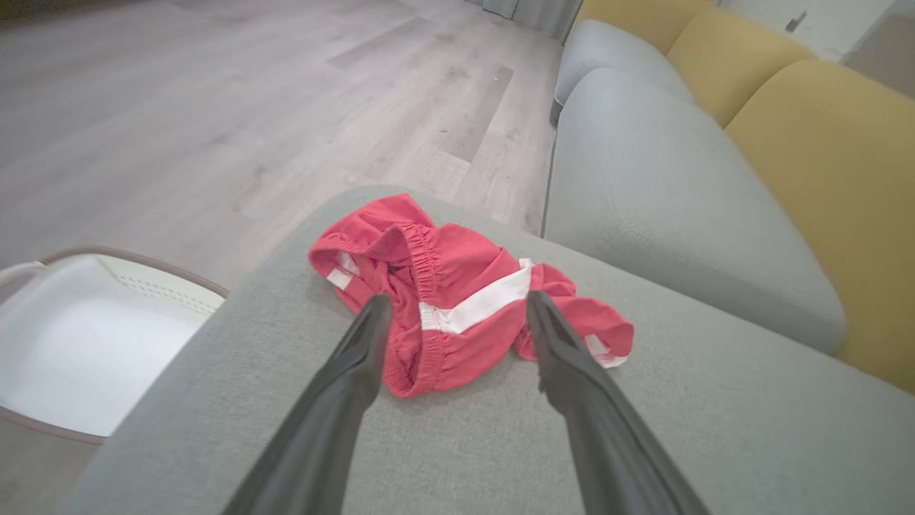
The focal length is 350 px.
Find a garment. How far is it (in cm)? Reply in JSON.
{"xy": [442, 257], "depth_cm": 26.8}
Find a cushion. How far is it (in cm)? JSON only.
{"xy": [428, 443], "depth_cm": 24.5}
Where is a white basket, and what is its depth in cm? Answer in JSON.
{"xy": [86, 350], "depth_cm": 46.3}
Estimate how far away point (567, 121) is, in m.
1.241
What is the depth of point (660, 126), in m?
0.955
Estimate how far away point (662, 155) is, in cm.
80.6
